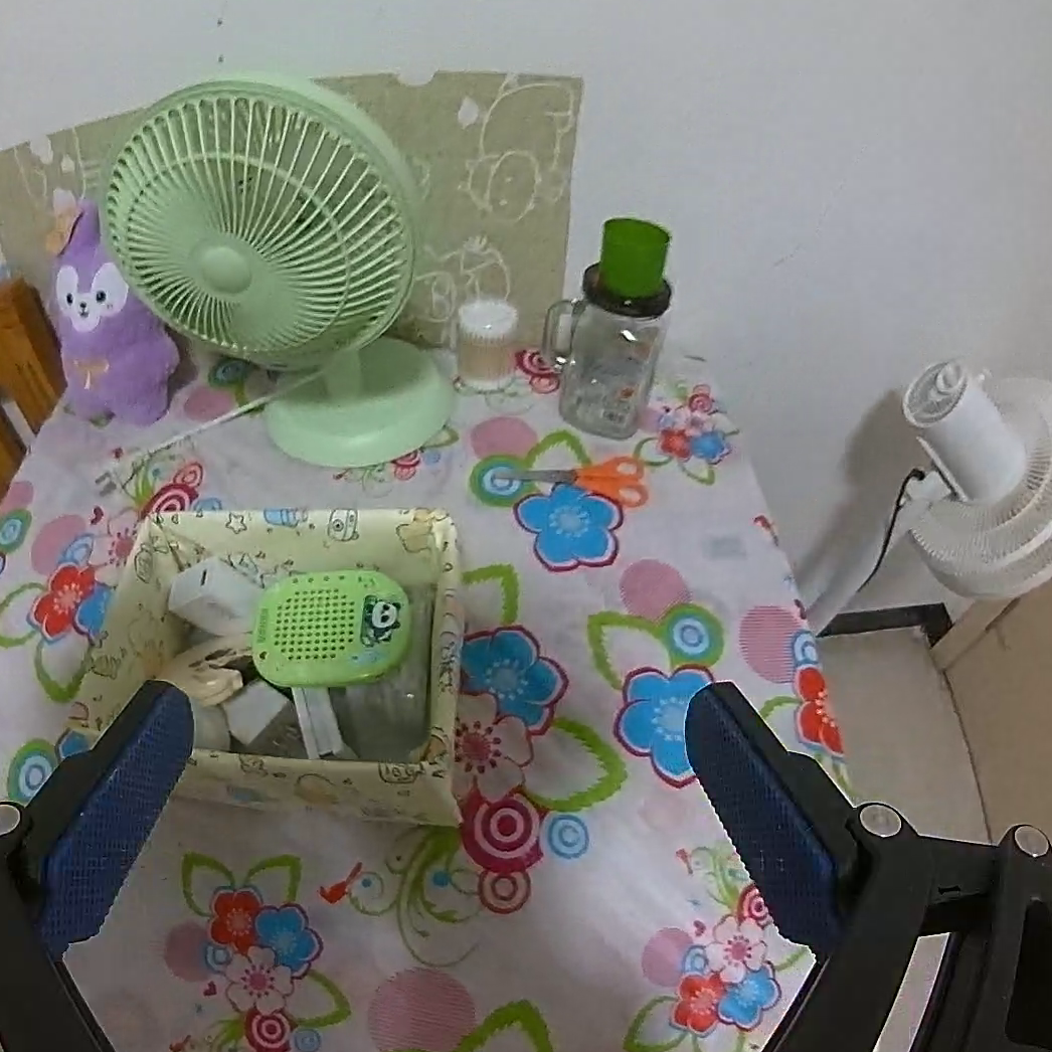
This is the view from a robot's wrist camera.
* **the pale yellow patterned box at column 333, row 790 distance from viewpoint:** 26.6 centimeters
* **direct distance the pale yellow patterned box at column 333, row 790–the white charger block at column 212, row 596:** 14.4 centimeters
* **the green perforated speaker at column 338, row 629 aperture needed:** 9.1 centimeters
